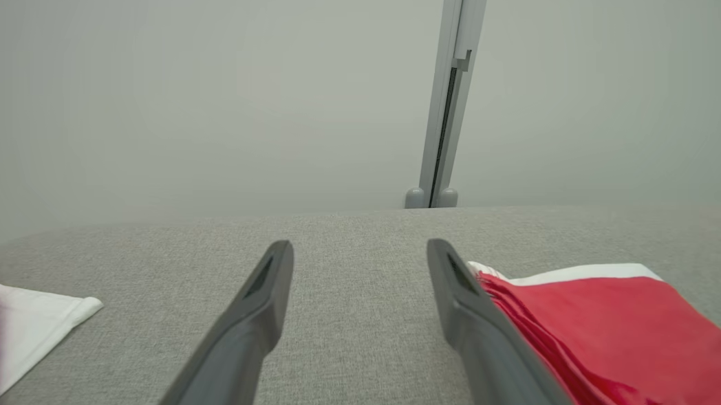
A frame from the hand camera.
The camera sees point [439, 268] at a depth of 92 mm.
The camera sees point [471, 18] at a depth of 573 mm.
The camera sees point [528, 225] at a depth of 351 mm.
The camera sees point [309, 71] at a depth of 587 mm.
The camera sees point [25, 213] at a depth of 653 mm.
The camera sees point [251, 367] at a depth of 70 mm.
